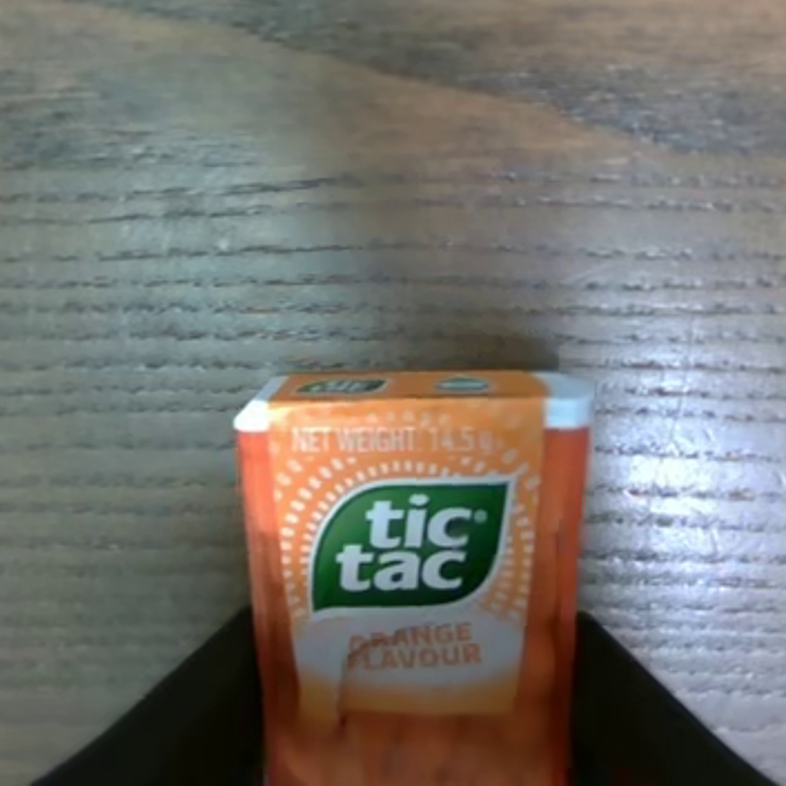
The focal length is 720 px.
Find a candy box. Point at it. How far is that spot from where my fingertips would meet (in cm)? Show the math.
Where the fingertips would meet: pixel (402, 654), depth ≈ 9.6 cm
Candy box: pixel (413, 470), depth ≈ 7.4 cm
Ahead = object depth − fingertip depth = 7.4 − 9.6 = -2.2 cm
Right of the fingertips ≈ 0.1 cm
Down from the fingertips ≈ -2.7 cm
Total distance = √(ahead² + right² + down²) = √((-2.2)² + 0.1² + (-2.7)²) = 3.5 cm
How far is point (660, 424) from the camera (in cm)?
8.7
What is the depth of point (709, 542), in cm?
9.0
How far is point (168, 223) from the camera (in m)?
0.08
